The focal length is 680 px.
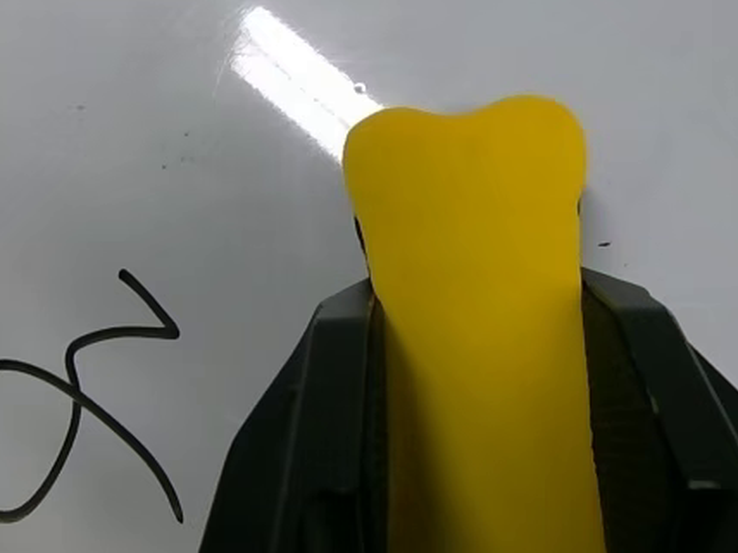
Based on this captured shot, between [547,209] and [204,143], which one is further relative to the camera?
[204,143]

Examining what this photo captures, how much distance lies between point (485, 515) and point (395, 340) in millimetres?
25

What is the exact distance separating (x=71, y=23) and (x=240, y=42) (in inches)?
1.42

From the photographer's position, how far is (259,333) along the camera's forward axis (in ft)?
0.399

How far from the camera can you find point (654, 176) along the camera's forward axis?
115 mm

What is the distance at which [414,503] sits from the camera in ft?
0.291

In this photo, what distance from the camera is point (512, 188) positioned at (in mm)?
91

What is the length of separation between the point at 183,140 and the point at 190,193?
0.035 feet

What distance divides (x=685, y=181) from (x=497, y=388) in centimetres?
5.6

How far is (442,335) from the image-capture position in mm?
89

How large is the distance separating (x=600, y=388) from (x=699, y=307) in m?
0.040

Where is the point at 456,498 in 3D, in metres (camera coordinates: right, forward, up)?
(0.011, 0.088, -0.028)

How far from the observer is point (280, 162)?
12.6 cm

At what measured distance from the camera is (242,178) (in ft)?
0.415

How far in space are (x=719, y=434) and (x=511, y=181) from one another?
4.2 cm

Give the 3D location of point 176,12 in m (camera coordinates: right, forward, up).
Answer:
(-0.038, 0.134, 0.052)

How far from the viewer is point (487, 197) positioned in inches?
3.61

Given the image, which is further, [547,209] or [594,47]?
[594,47]

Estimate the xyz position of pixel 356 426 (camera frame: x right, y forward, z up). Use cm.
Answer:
(-0.1, 6.7, -1.4)

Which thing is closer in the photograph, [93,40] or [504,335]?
[504,335]

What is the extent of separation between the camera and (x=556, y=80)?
119mm
